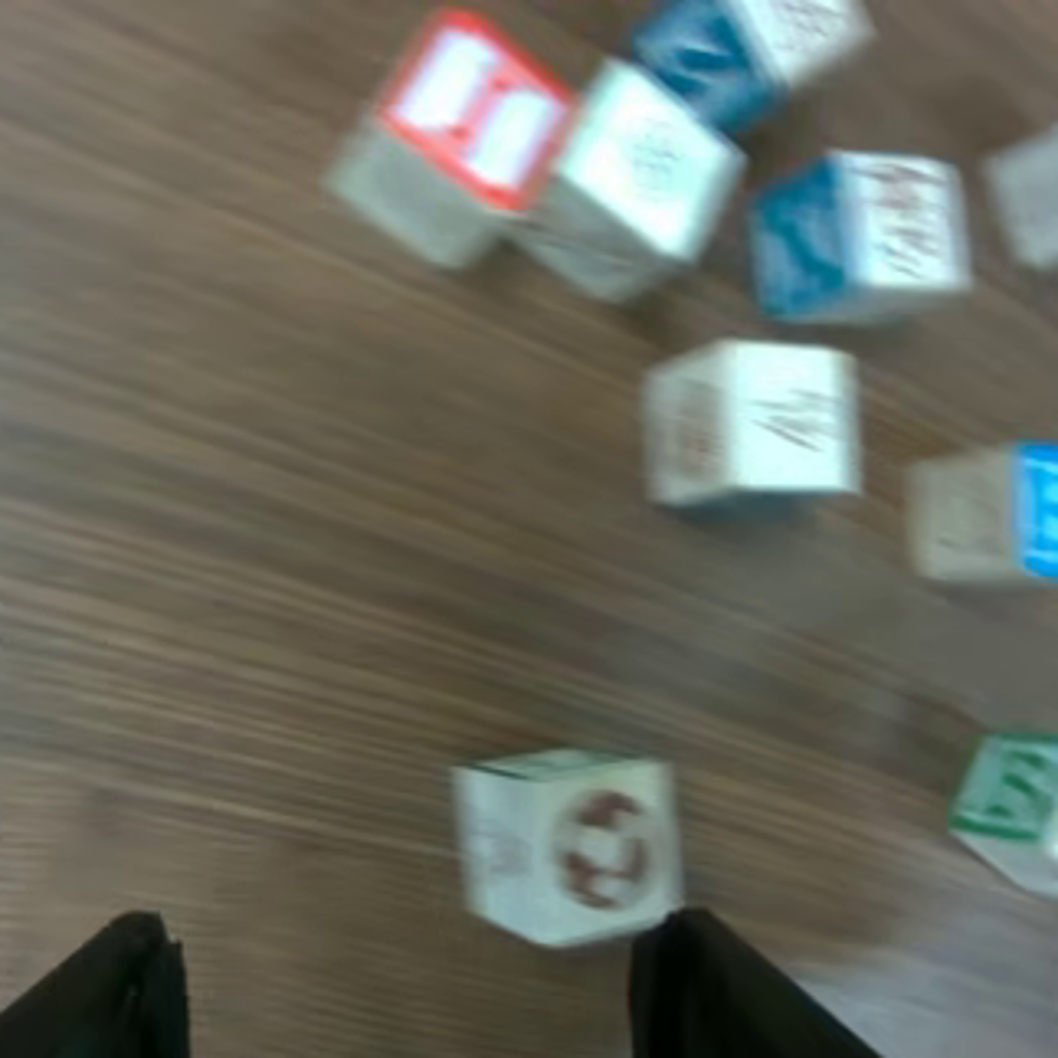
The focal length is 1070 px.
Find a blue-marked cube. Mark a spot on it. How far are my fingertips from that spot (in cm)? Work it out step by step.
Where the fingertips would meet: pixel (412, 968), depth ≈ 9.5 cm
Blue-marked cube: pixel (1017, 506), depth ≈ 24.1 cm
Ahead = object depth - fingertip depth = 24.1 - 9.5 = 14.6 cm
Right of the fingertips ≈ 13.6 cm
Down from the fingertips ≈ -5.3 cm
Distance = √(ahead² + right² + down²) = √(14.6² + 13.6² + (-5.3)²) = 20.6 cm
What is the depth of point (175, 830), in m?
0.196
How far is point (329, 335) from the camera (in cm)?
21.3
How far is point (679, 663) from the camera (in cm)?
23.9
